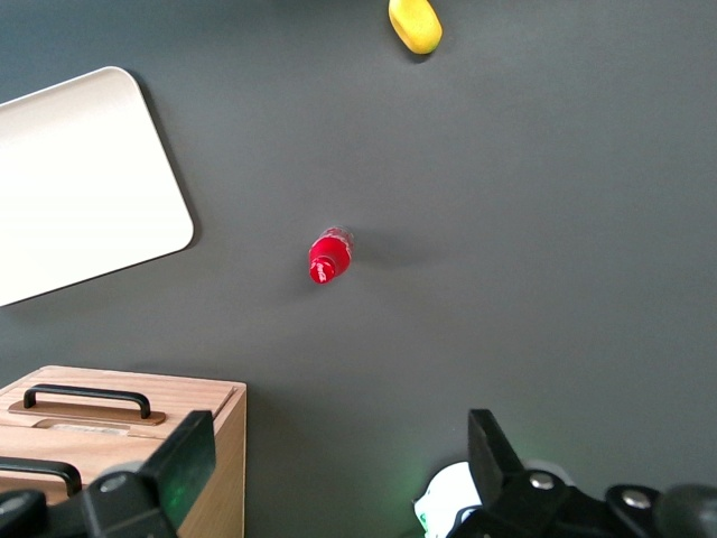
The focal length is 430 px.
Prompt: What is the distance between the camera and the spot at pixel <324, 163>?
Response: Approx. 615 mm.

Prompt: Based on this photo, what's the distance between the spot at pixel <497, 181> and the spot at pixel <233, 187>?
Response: Approx. 381 mm.

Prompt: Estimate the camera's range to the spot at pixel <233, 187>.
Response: Approx. 624 mm.

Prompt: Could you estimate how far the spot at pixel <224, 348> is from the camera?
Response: Approx. 679 mm.

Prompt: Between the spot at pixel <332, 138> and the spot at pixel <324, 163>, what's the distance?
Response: Approx. 36 mm.

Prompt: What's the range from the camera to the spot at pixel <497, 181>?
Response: Approx. 619 mm.

